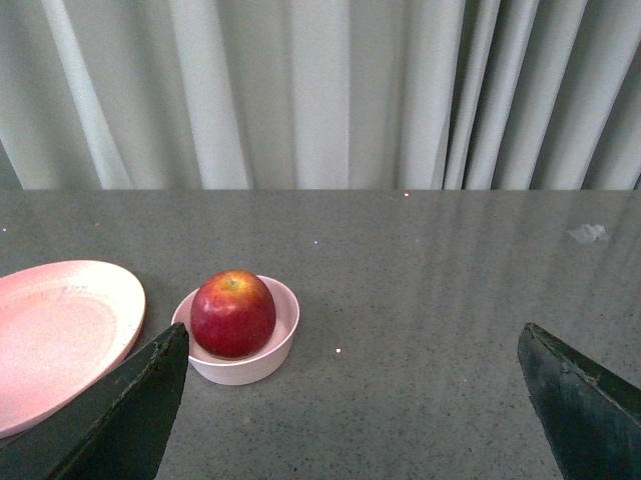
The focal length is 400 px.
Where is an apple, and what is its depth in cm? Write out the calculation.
Position in the image: (232, 307)
Endpoints: (190, 313), (275, 313)
Span in pixels = 275 - 190 = 85 px
Physical span ≈ 7.7 cm
Depth = focal length × physical span / span in pixels = 400 × 7.7 / 85 = 36.2 cm
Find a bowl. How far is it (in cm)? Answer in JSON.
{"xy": [250, 369], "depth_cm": 35.3}
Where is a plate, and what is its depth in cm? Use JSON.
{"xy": [72, 314], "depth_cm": 43.9}
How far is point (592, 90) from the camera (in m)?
0.598
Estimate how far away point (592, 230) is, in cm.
59.5
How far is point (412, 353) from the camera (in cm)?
39.6
